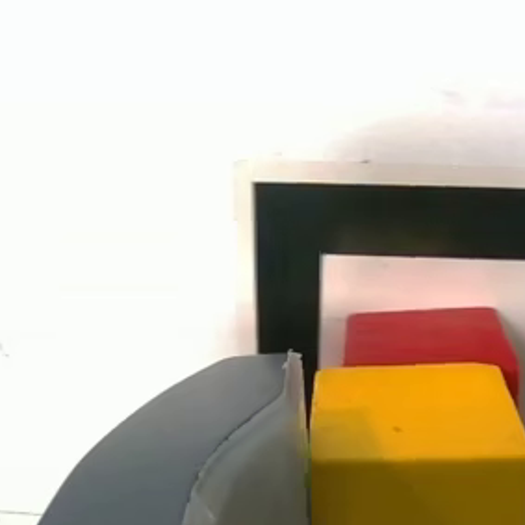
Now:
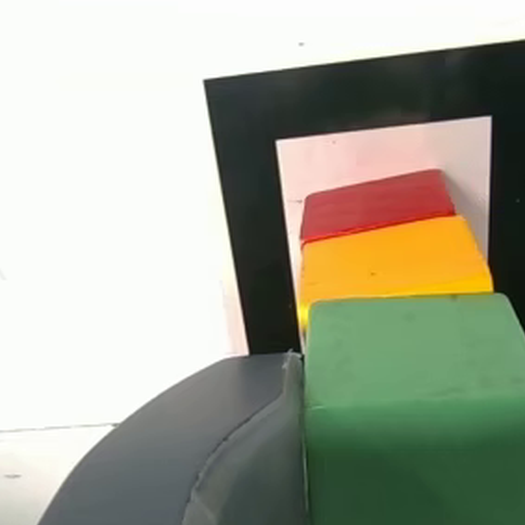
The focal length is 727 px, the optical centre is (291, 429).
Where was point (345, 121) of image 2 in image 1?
[400, 246]
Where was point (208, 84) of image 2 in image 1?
[258, 187]
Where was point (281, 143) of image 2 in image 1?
[326, 258]
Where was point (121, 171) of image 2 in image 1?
[148, 263]
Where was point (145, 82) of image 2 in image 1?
[188, 176]
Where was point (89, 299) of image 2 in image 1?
[93, 389]
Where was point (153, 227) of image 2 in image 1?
[174, 325]
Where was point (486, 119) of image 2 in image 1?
out of view
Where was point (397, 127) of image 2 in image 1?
[455, 259]
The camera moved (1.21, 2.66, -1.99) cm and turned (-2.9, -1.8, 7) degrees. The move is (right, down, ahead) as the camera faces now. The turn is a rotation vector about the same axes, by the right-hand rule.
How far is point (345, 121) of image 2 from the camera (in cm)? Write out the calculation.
Match in image 1: (400, 246)
Lens distortion: small
With the camera's turn undone = (400, 246) rotated by (2.9, 1.8, -7) degrees = (399, 192)
Shift in y = 192 - 121 = 71 px
Pixels from centre = 192 - 429 = -237 px
Depth = (focal length · move down - pixels from centre · move ahead) / shift = (727 · 2.66 - (-237) · (-1.99)) / 71 = (1933.82 - 471.63) / 71 = 1462.19 / 71 = 20.6 cm
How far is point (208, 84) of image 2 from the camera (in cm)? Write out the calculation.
Match in image 1: (258, 187)
Lens distortion: small
With the camera's turn undone = (258, 187) rotated by (2.9, 1.8, -7) degrees = (248, 150)
Shift in y = 150 - 84 = 66 px
Pixels from centre = 150 - 429 = -279 px
Depth = (focal length · move down - pixels from centre · move ahead) / shift = (727 · 2.66 - (-279) · (-1.99)) / 66 = (1933.82 - 555.21) / 66 = 1378.61 / 66 = 20.9 cm
